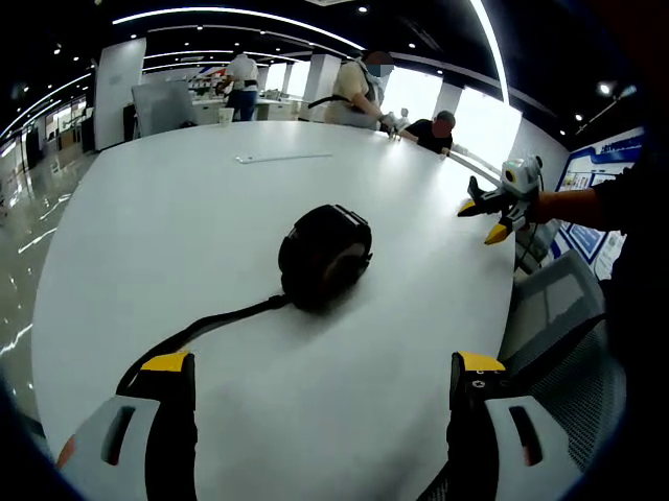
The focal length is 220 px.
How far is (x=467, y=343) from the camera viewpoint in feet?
0.676

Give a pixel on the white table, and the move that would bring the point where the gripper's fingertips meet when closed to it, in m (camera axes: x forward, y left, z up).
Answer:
[158,209], offset (0.178, 0.296, 0.132)

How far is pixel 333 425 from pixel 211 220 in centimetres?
30.2

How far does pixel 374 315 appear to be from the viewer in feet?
0.734

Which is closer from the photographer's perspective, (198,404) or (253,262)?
(198,404)

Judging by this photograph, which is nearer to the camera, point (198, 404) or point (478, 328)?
point (198, 404)

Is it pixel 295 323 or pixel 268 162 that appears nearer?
pixel 295 323

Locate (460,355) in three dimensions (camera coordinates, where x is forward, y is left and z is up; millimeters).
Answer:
(92, -71, -55)

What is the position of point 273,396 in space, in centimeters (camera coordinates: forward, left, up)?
(14.7, 4.4, -11.7)

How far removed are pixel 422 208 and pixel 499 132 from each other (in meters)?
4.453

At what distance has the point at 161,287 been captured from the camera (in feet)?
0.638

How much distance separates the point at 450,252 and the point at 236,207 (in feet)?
1.213

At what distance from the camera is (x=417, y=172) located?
0.693 metres

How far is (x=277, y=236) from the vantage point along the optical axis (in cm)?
29.3

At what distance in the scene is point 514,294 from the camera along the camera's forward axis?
0.949ft

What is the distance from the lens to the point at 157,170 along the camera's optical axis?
0.408 metres

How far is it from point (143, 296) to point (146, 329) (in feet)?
0.143

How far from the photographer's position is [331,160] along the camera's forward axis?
59.4cm
